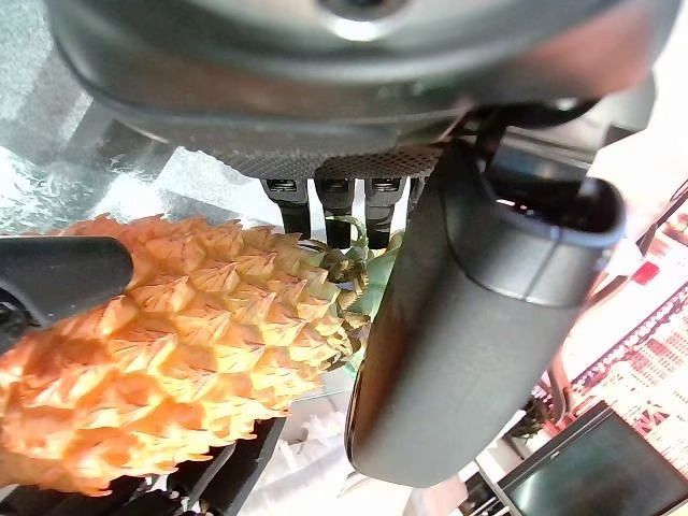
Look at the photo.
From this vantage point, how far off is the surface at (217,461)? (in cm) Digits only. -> 14.3
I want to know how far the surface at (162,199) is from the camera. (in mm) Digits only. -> 250
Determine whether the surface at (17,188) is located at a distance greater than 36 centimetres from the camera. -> No.
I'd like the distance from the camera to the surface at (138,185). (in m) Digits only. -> 0.233
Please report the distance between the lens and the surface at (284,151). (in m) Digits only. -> 0.067
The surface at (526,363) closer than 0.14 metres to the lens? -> Yes.
